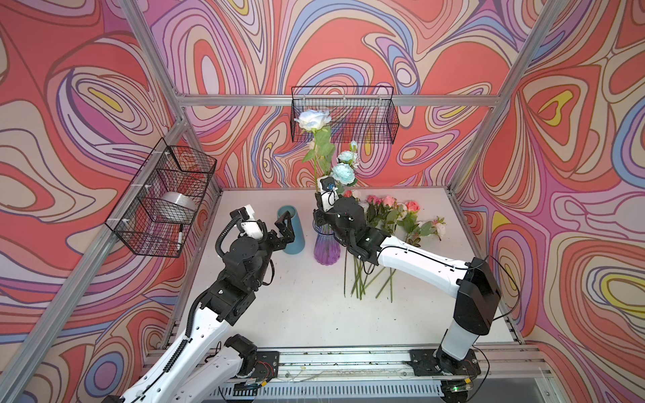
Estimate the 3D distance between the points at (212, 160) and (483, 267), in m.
0.854
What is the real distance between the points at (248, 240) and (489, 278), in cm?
48.2
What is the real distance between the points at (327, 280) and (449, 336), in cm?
43.9
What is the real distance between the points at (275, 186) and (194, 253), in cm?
48.0
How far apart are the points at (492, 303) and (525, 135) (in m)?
0.657
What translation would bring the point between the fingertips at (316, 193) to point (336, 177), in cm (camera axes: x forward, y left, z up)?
-1.3, -6.2, 5.0
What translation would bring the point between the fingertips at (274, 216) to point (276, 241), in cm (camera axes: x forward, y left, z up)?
-8.7, -2.3, -5.9
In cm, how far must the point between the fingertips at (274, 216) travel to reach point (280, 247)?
10.9
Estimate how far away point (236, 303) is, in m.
0.489
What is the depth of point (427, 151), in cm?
113.5
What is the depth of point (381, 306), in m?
0.873
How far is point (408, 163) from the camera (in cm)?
119.0
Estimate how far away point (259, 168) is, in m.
1.181
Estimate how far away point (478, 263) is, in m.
0.477
